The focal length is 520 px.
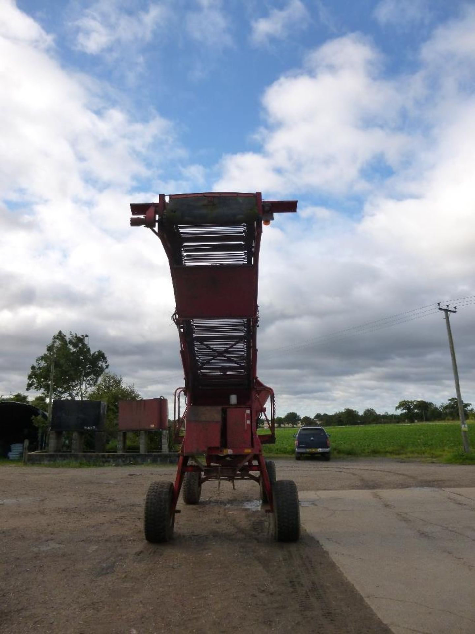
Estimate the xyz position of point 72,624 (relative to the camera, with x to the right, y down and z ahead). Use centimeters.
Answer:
(-145, 269, 455)

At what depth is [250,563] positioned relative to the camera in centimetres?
655

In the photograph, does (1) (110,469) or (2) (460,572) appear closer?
(2) (460,572)

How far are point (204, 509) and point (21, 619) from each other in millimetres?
6646

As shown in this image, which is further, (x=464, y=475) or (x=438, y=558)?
(x=464, y=475)

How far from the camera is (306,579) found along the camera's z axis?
580 cm

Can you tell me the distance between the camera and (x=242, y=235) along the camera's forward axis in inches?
283

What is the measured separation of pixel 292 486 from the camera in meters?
7.74

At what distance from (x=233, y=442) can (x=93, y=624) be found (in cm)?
398

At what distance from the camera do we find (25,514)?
408 inches

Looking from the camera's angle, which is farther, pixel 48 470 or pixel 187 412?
pixel 48 470

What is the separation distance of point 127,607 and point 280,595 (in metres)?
1.52

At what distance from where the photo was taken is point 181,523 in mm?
9477

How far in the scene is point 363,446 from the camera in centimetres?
4016

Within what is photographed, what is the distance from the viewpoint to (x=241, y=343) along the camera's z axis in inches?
339

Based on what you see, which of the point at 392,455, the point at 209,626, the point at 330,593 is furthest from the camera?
the point at 392,455

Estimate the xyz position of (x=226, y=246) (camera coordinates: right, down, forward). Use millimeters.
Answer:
(-155, -986, 7312)

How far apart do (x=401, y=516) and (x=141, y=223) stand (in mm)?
7098

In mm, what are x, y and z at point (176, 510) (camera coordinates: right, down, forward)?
(-947, 3016, 8094)

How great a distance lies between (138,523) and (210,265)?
5.04 m

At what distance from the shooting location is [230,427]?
328 inches

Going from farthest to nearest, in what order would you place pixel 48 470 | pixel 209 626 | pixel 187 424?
1. pixel 48 470
2. pixel 187 424
3. pixel 209 626

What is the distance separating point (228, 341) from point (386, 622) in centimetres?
492
